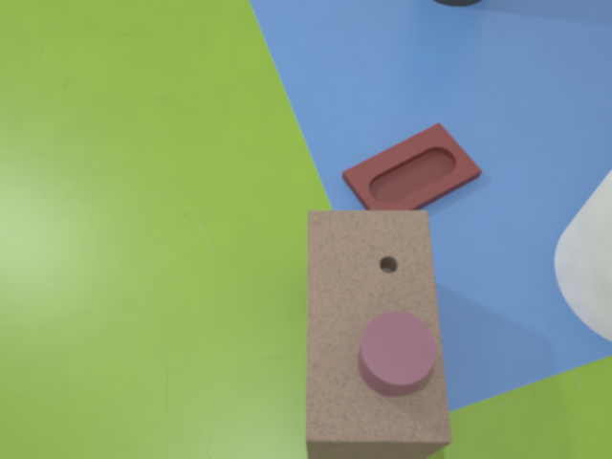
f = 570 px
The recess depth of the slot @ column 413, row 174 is 0.006 m.
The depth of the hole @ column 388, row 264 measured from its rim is 0.013 m.
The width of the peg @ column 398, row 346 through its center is 0.029 m.
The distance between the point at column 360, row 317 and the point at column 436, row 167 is 0.155 m.
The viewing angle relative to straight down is 28°.
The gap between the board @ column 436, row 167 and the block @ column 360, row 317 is 0.025 m.
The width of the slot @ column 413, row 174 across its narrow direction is 0.023 m.
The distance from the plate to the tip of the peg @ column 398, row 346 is 0.023 m.
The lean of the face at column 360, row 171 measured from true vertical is 90°.
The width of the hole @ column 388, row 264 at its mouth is 0.009 m.
